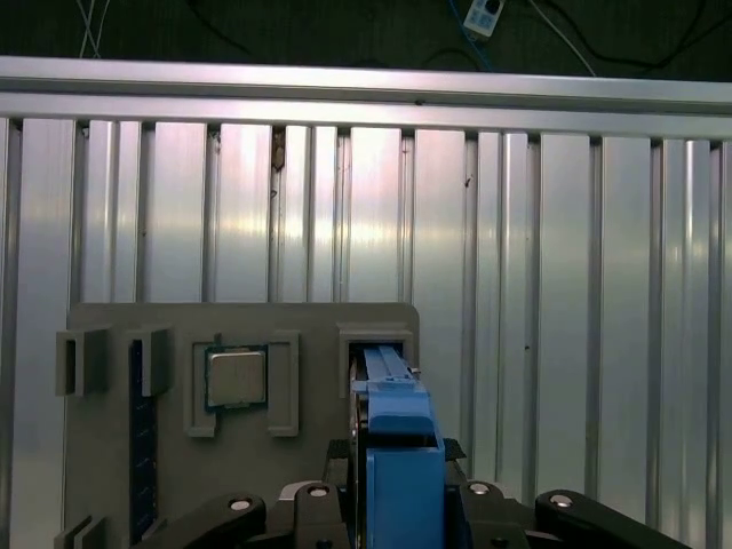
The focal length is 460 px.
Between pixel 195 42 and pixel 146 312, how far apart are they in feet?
3.577

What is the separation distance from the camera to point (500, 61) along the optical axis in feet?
3.773

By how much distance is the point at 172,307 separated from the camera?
26.6 cm

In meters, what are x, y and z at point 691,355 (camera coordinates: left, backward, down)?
(-0.209, -0.286, 0.048)

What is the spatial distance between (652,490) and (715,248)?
0.160 metres

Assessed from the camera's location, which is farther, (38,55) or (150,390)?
(38,55)

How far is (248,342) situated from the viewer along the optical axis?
10.42 inches

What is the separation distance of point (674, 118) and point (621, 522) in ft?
0.922

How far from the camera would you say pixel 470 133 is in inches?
11.25

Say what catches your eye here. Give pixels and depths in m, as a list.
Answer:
- dark memory stick [143, 435]: 0.252 m
- processor chip [237, 379]: 0.258 m
- holder [104, 482]: 0.264 m

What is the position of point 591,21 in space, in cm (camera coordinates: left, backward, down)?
(-59.3, -116.4, -67.1)

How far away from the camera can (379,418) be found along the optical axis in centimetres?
12.5

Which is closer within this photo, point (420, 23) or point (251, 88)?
point (251, 88)

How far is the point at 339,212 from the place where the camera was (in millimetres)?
281

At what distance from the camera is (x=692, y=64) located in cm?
118.0

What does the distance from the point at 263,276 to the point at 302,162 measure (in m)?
0.074

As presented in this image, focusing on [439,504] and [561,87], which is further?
[561,87]

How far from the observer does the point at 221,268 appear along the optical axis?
0.276 meters
